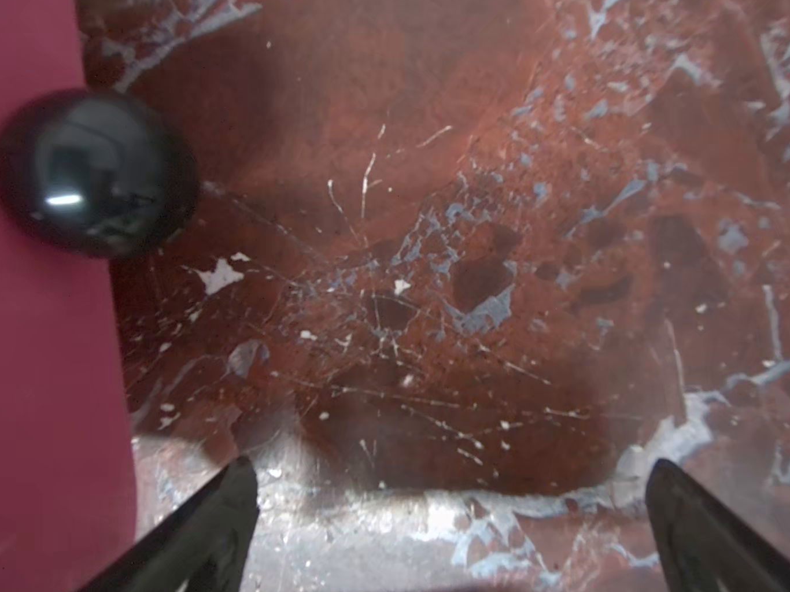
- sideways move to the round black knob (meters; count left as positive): 0.06
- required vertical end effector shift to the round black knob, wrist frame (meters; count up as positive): 0.07
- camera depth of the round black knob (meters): 0.07
